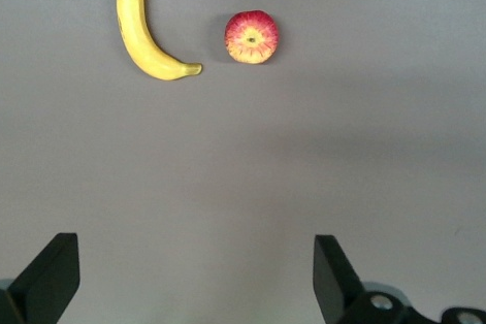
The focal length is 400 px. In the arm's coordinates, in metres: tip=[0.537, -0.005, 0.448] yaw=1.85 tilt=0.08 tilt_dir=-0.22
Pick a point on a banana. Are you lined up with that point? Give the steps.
Banana: at (159, 64)
Going straight down, the gripper lands at: (225, 97)
Offset right in the picture ≈ -0.093 m
Offset up in the picture ≈ 0.056 m
Picture right, in the arm's axes = (cos(yaw), sin(yaw)) = (cos(1.85), sin(1.85)) = (-0.276, 0.961)
Picture up, in the arm's axes = (-sin(yaw), cos(yaw)) = (-0.961, -0.276)
Move = offset right × picture right + offset up × picture up = -0.093 × (-0.276, 0.961) + 0.056 × (-0.961, -0.276) = (-0.028, -0.105) m
Goal = tip + move = (0.537, -0.005) + (-0.028, -0.105) = (0.509, -0.110) m
Distance to move = √((-0.028)² + (-0.105)²) = 0.109 m
Lined up (within 0.02 m)? 0.109 ≥ 0.02, so no
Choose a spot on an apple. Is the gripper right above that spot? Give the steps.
Apple: at (251, 30)
Going straight down, the gripper lands at: (225, 97)
Offset right in the picture ≈ 0.038 m
Offset up in the picture ≈ 0.099 m
Picture right, in the arm's axes = (cos(yaw), sin(yaw)) = (cos(1.85), sin(1.85)) = (-0.276, 0.961)
Picture up, in the arm's axes = (-sin(yaw), cos(yaw)) = (-0.961, -0.276)
Move = offset right × picture right + offset up × picture up = 0.038 × (-0.276, 0.961) + 0.099 × (-0.961, -0.276) = (-0.106, 0.009) m
Goal = tip + move = (0.537, -0.005) + (-0.106, 0.009) = (0.431, 0.004) m
Distance to move = √((-0.106)² + 0.009²) = 0.106 m
Lined up (within 0.02 m)? 0.106 ≥ 0.02, so no
